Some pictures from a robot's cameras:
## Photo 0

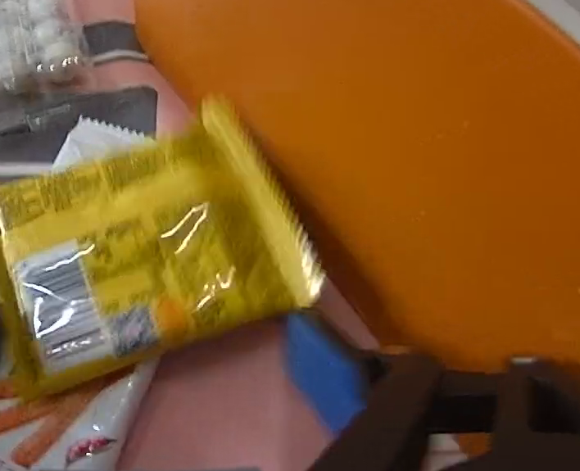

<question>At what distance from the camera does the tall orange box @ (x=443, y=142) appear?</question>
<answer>12.2 centimetres</answer>
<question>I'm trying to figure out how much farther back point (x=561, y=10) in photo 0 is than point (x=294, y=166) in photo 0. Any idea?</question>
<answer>11.0 centimetres</answer>
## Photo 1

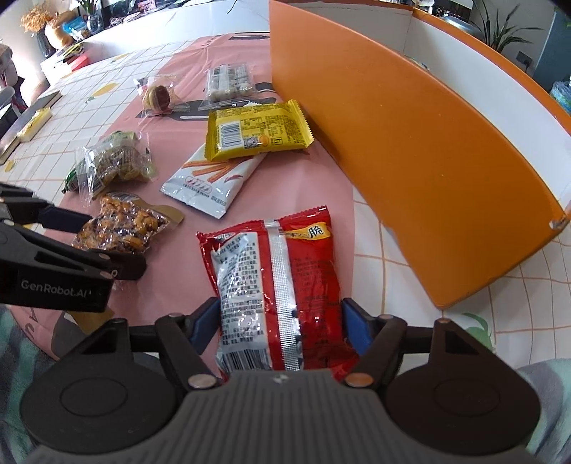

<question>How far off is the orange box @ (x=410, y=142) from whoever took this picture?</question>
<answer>13.0 centimetres</answer>
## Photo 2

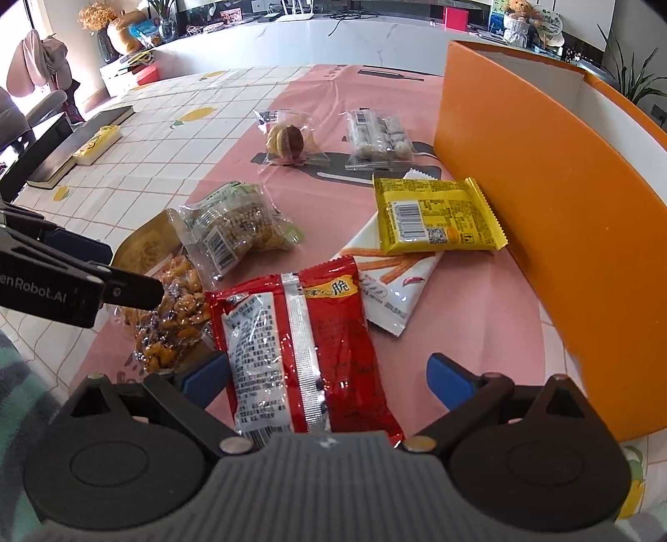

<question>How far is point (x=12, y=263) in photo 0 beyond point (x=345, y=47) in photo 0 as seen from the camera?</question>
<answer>2.2 centimetres</answer>
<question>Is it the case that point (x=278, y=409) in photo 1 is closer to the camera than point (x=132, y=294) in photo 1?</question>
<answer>yes</answer>
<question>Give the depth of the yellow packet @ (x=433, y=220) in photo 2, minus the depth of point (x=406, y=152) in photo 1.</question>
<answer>5.8 centimetres</answer>
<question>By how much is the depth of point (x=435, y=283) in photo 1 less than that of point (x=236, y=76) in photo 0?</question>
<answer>2.8 centimetres</answer>
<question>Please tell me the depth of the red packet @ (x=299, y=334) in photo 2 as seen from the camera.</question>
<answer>15.0 centimetres</answer>
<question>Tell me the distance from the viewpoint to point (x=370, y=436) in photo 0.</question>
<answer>7.5 centimetres</answer>
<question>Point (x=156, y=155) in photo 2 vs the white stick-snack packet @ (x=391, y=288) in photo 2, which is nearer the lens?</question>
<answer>the white stick-snack packet @ (x=391, y=288) in photo 2</answer>
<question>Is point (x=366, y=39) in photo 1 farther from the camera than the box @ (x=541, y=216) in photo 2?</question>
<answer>no</answer>
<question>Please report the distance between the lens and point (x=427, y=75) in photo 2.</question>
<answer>39.4 centimetres</answer>
